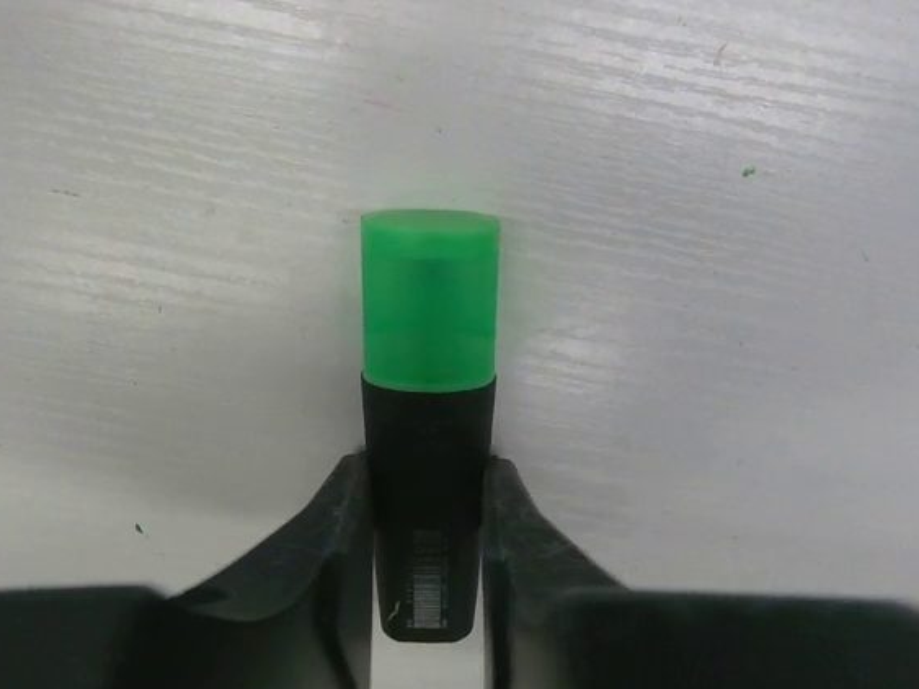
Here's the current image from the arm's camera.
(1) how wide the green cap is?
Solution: 2.5 centimetres
